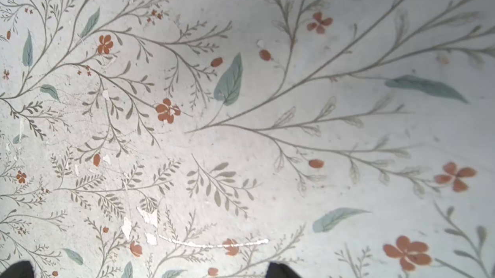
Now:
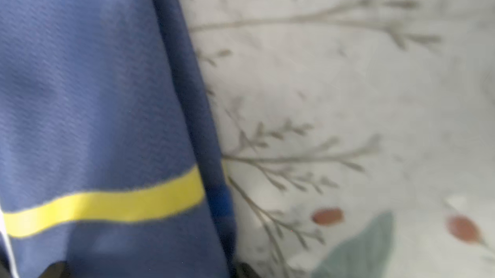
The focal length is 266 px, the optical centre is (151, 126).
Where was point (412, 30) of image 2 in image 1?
out of view
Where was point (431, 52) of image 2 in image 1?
out of view
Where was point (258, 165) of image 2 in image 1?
[188, 43]
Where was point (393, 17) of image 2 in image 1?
out of view
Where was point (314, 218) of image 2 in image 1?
[212, 64]
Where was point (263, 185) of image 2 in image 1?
[191, 52]
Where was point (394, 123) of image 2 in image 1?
[235, 14]
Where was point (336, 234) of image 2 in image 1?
[221, 69]
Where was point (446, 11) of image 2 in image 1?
out of view
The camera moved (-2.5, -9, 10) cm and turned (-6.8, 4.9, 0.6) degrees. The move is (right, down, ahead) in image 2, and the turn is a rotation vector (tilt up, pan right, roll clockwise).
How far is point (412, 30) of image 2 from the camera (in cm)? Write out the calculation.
In image 1: out of view, so can't triangulate
Estimated depth ≈ 6.5 cm
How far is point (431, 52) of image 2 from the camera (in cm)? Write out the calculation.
In image 1: out of view, so can't triangulate
Estimated depth ≈ 6.5 cm
